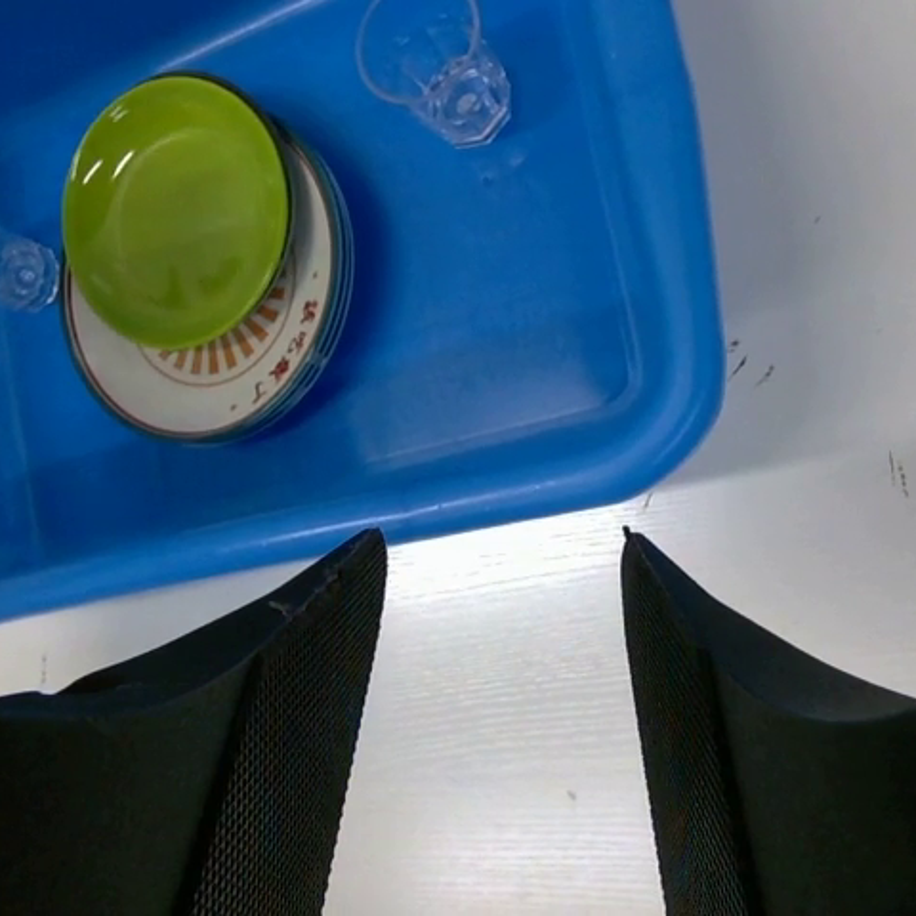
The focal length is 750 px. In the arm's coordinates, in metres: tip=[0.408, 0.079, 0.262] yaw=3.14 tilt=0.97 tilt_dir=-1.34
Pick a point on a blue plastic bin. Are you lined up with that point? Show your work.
Blue plastic bin: at (527, 367)
Where the gripper would land if lowered vertically: (678, 519)
Gap right in the image ~ -0.078 m
Gap up in the image ~ 0.081 m
Image right, in the arm's axes = (cos(yaw), sin(yaw)) = (cos(3.14), sin(3.14)) = (-1.000, 0.002)
Image up, in the arm's axes = (-sin(yaw), cos(yaw)) = (-0.002, -1.000)
Move = gap right * image right + gap up * image up = -0.078 * (-1.000, 0.002) + 0.081 * (-0.002, -1.000) = (0.078, -0.081) m
Goal = tip + move = (0.408, 0.079) + (0.078, -0.081) = (0.486, -0.002) m
Distance to move = sqrt(0.078**2 + (-0.081)**2) = 0.112 m
Lined up (within 0.02 m)? 0.112 >= 0.02, so no
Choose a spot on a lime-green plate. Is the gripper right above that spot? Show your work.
Lime-green plate: at (176, 191)
Where the gripper would land if lowered vertically: (678, 519)
Gap right in the image ~ -0.283 m
Gap up in the image ~ 0.192 m
Image right, in the arm's axes = (cos(yaw), sin(yaw)) = (cos(3.14), sin(3.14)) = (-1.000, 0.002)
Image up, in the arm's axes = (-sin(yaw), cos(yaw)) = (-0.002, -1.000)
Move = gap right * image right + gap up * image up = -0.283 * (-1.000, 0.002) + 0.192 * (-0.002, -1.000) = (0.283, -0.193) m
Goal = tip + move = (0.408, 0.079) + (0.283, -0.193) = (0.691, -0.114) m
Distance to move = sqrt(0.283**2 + (-0.193)**2) = 0.343 m
Lined up (within 0.02 m)? 0.343 >= 0.02, so no
